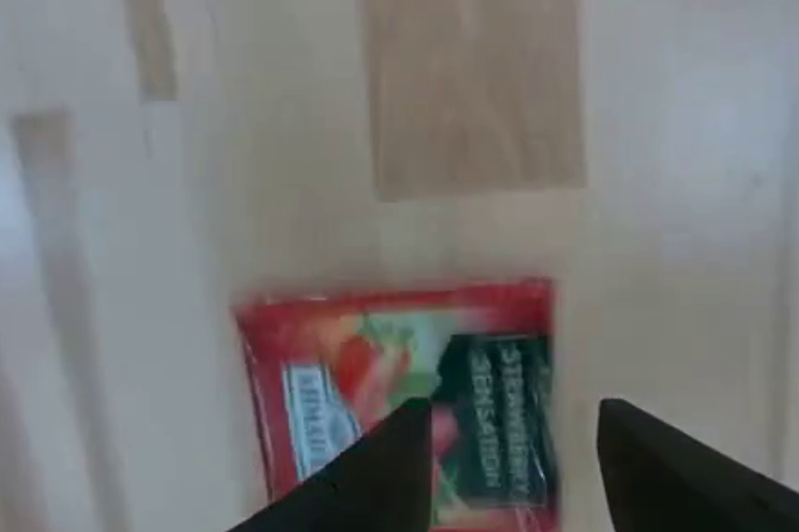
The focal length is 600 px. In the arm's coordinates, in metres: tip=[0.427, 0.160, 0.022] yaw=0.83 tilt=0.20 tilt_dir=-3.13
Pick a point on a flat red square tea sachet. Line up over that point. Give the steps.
Flat red square tea sachet: pixel (392, 359)
Going straight down, the gripper lands at: (519, 379)
Error right in the image ≈ -0.028 m
Error up in the image ≈ 0.004 m
Image right, in the arm's axes = (cos(yaw), sin(yaw)) = (cos(0.83), sin(0.83)) = (0.675, 0.738)
Image up, in the arm's axes = (-sin(yaw), cos(yaw)) = (-0.738, 0.675)
Move = error right × image right + error up × image up = -0.028 × (0.675, 0.738) + 0.004 × (-0.738, 0.675) = (-0.022, -0.018) m
New position = tip + move = (0.427, 0.160) + (-0.022, -0.018) = (0.405, 0.142) m
Distance to move = √((-0.022)² + (-0.018)²) = 0.028 m
Lined up before moving (within 0.02 m)? 0.028 ≥ 0.02, so no
